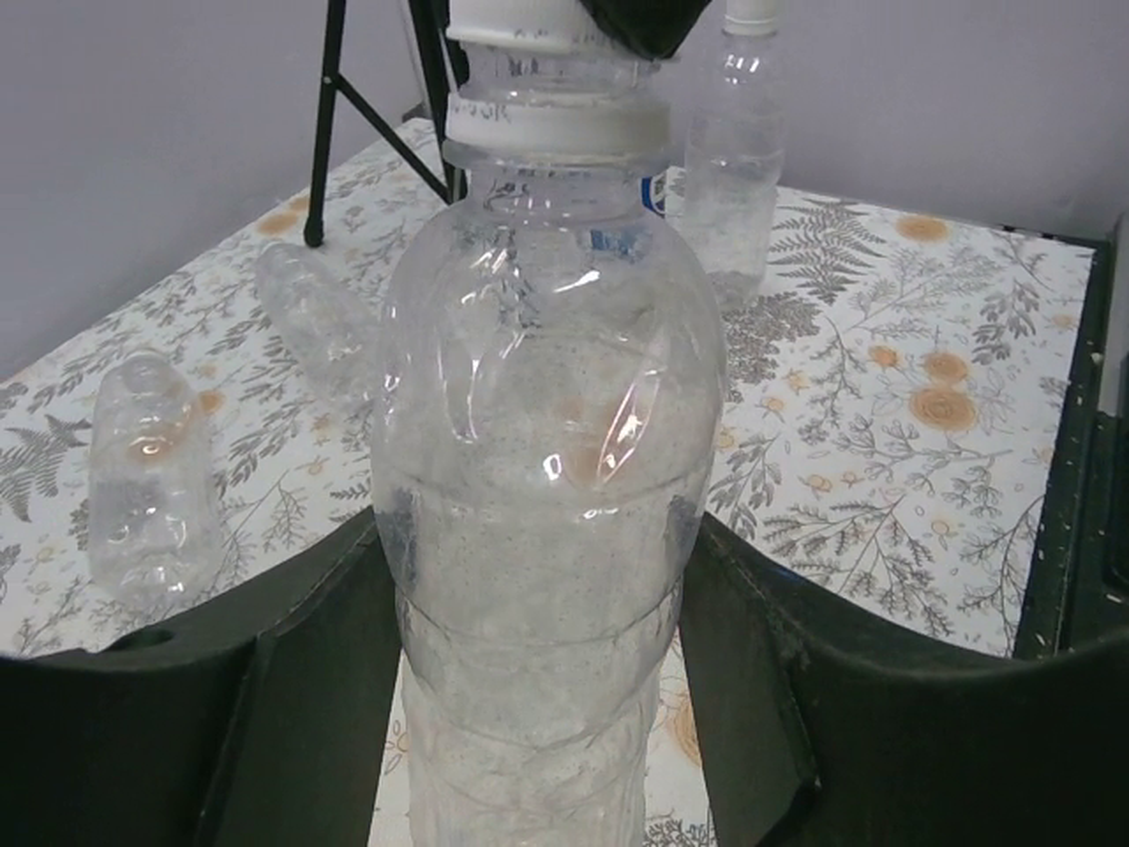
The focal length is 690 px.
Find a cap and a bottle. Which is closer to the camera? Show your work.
Cap: at (561, 27), depth ≈ 7.9 cm
Bottle: at (154, 547), depth ≈ 41.8 cm
Compare the depths: 7.9 < 41.8
Answer: cap
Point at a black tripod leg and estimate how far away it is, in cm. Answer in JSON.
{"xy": [330, 60], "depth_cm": 51.9}
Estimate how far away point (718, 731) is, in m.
0.11
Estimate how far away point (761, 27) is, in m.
0.40
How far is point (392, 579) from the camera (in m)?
0.12
